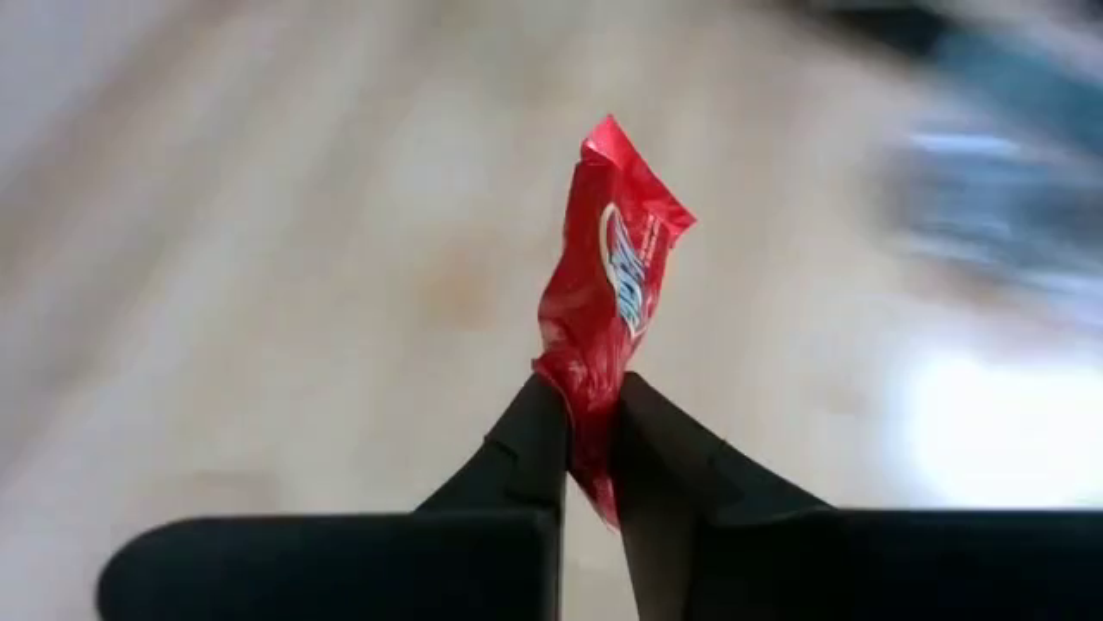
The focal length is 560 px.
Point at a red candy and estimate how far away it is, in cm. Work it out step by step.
Location: (626, 223)
Edge pixels: (542, 302), (645, 328)
Size in pixels = √((645 − 542)² + (328 − 302)²) = 106 px
Real size ≈ 1.9 cm
Distance = focal length × real size / size in pixels = 560 × 1.9 / 106 = 10.0 cm
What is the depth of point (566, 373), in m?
0.09
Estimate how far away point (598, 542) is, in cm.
21.2
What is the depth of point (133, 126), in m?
0.23
